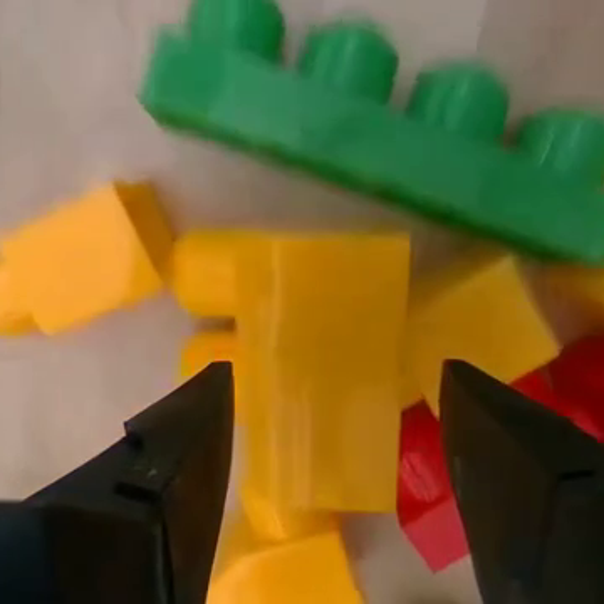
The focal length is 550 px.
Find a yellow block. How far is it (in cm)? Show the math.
Pixel: (78, 265)
Edge pixels: (47, 215), (92, 318)
Span in the image = √((92 − 47)² + (318 − 215)²) = 112 px
Physical span ≈ 3.0 cm
Distance from the camera = focal length × physical span ÷ span in the image = 550 × 3.0 ÷ 112 = 14.7 cm
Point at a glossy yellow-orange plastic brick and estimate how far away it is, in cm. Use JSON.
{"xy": [322, 282], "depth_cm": 10.9}
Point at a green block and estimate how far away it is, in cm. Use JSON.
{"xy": [312, 118], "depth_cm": 13.2}
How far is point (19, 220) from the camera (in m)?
0.17
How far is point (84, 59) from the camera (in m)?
0.16
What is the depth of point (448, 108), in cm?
13.2
